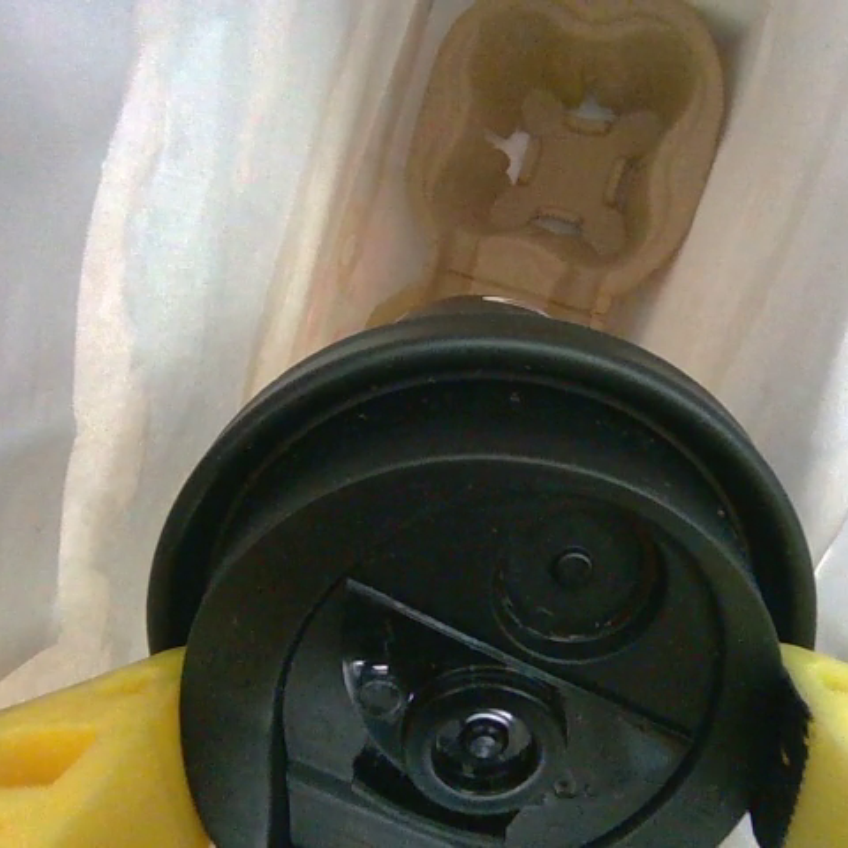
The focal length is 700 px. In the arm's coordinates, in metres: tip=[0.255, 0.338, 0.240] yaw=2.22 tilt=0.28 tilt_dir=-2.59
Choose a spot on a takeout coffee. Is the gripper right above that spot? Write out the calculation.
Takeout coffee: at (486, 603)
Going straight down, the gripper lands at: (479, 688)
Offset right in the picture ≈ 0.000 m
Offset up in the picture ≈ 0.017 m
Picture right, in the arm's axes = (cos(yaw), sin(yaw)) = (cos(2.22), sin(2.22)) = (-0.605, 0.797)
Picture up, in the arm's axes = (-sin(yaw), cos(yaw)) = (-0.797, -0.605)
Move = offset right · picture right + offset up · picture up = 0.000 · (-0.605, 0.797) + 0.017 · (-0.797, -0.605) = (-0.014, -0.010) m
New position = tip + move = (0.255, 0.338) + (-0.014, -0.010) = (0.241, 0.328) m
Distance to move = √((-0.014)² + (-0.010)²) = 0.017 m
Lined up (within 0.02 m)? 0.017 < 0.02, so yes
